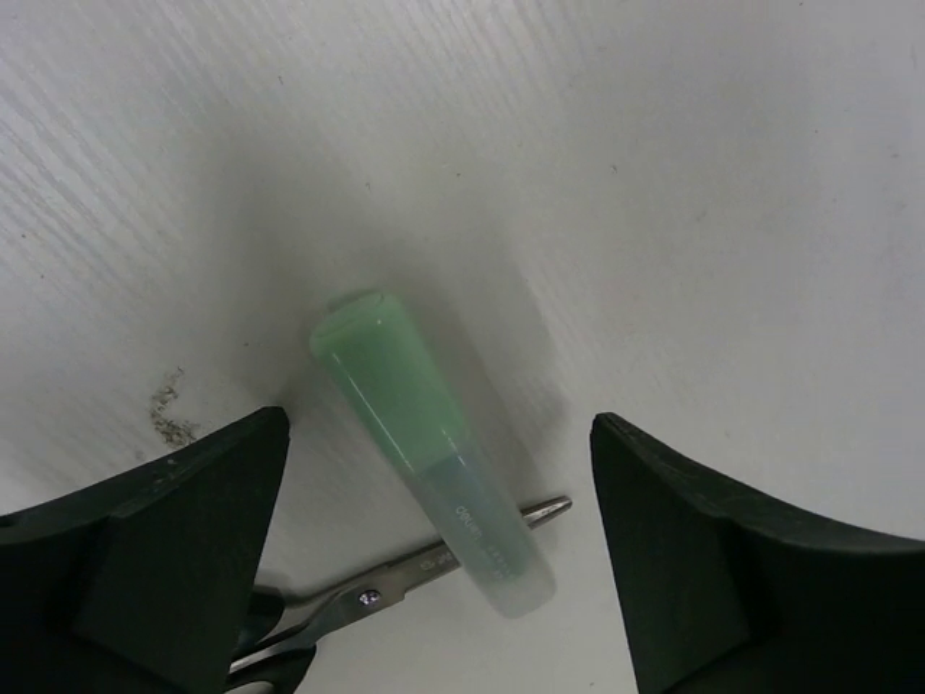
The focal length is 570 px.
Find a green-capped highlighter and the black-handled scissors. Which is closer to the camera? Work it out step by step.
Green-capped highlighter: at (370, 346), depth ≈ 12.9 cm
Black-handled scissors: at (284, 628), depth ≈ 17.7 cm
Depths: 12.9 < 17.7
Closer: green-capped highlighter
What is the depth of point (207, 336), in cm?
13.5
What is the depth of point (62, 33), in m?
0.105
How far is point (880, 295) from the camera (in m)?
0.180
